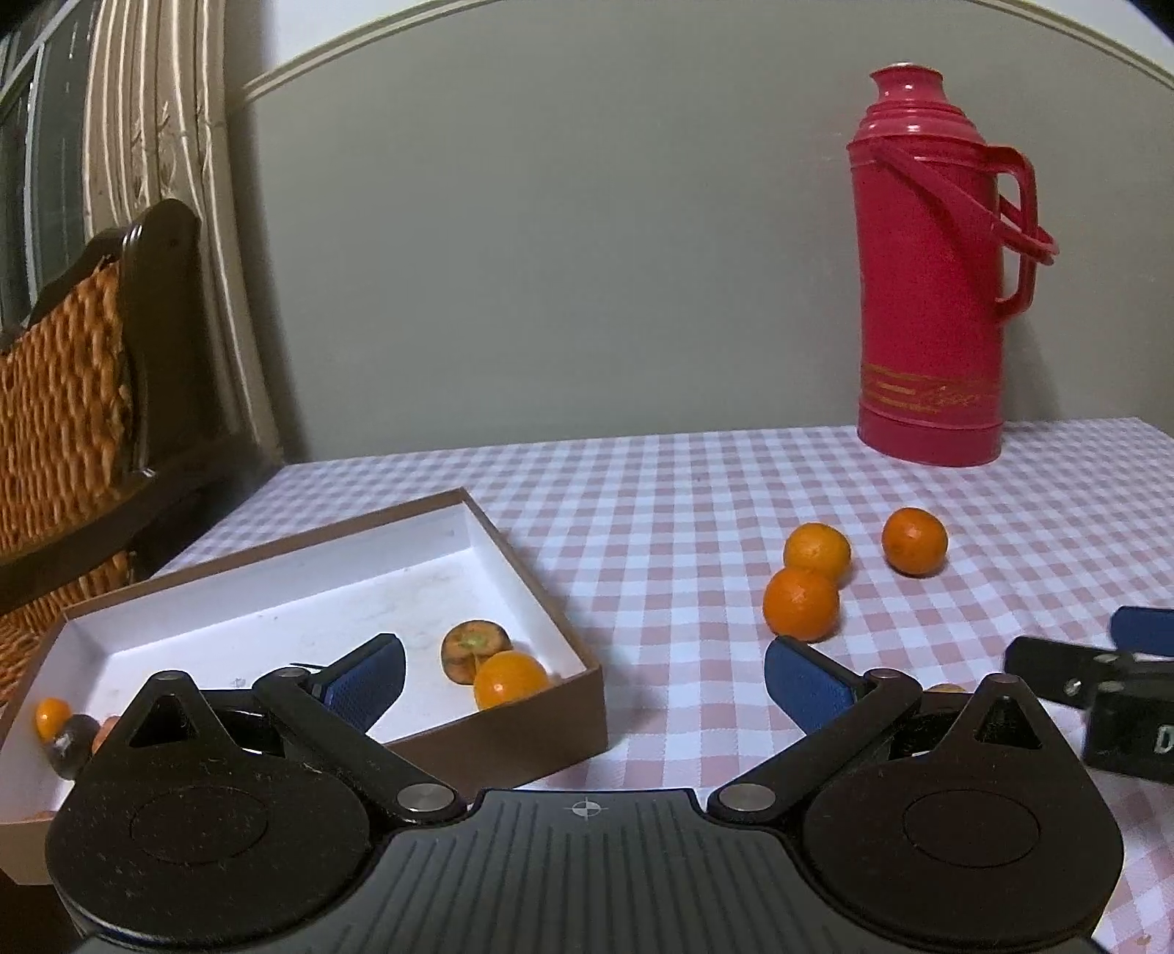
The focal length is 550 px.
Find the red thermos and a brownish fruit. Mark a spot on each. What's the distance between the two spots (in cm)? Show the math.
Red thermos: pixel (939, 294), depth ≈ 35.8 cm
Brownish fruit: pixel (473, 648), depth ≈ 24.6 cm
Offset in the image plane ≈ 41.8 cm
Depth offset = 35.8 − 24.6 = 11.2 cm
Total distance = √(offset in the image plane² + depth offset²) = √(41.8² + 11.2²) = 43.3 cm
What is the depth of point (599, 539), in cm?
37.9
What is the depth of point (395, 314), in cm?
59.5
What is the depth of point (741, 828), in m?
0.057
